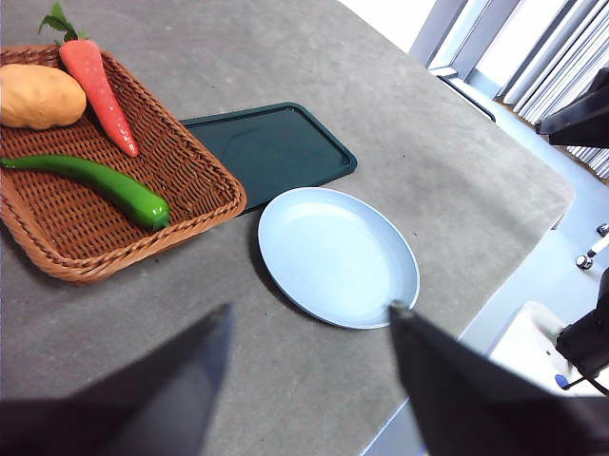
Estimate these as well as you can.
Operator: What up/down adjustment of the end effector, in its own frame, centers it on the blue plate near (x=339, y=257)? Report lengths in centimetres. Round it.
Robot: Go 14 centimetres down.
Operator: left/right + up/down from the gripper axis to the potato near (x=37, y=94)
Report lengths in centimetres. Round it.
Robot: You'd move 27 centimetres to the left and 5 centimetres up.
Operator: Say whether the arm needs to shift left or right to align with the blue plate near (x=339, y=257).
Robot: Right, as far as I can tell.
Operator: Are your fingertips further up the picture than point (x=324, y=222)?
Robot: Nope.
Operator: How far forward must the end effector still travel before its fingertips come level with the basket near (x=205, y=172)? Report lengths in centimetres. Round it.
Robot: Roughly 33 centimetres ahead of the tips.
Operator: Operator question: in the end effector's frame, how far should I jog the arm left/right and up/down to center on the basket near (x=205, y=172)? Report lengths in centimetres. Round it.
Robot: The alignment correction needed for the basket near (x=205, y=172) in the tool frame is 11 centimetres to the left and 3 centimetres down.
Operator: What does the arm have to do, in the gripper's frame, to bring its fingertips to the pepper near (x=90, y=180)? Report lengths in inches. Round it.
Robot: Using the gripper's own axes, the move from the fingertips to the pepper near (x=90, y=180) is 8 inches to the left, 1 inch down and 11 inches forward.
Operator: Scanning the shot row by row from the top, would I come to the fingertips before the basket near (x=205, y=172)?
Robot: Nope.
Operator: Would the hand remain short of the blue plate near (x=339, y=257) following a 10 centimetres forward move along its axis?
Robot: yep
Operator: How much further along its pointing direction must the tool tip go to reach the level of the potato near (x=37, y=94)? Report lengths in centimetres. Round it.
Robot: Still 33 centimetres.
